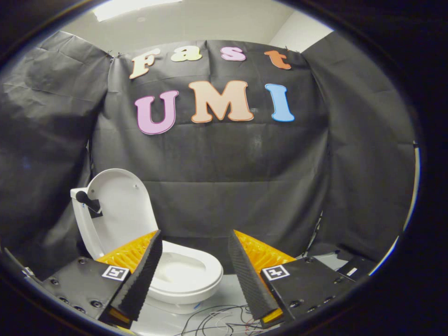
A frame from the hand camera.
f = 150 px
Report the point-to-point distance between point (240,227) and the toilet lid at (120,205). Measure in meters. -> 0.640
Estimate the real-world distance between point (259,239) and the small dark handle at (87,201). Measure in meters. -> 0.895
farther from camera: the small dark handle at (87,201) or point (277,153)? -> point (277,153)
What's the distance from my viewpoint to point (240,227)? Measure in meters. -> 0.811
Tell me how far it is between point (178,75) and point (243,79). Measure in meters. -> 0.394
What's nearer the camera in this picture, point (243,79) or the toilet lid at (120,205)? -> toilet lid at (120,205)
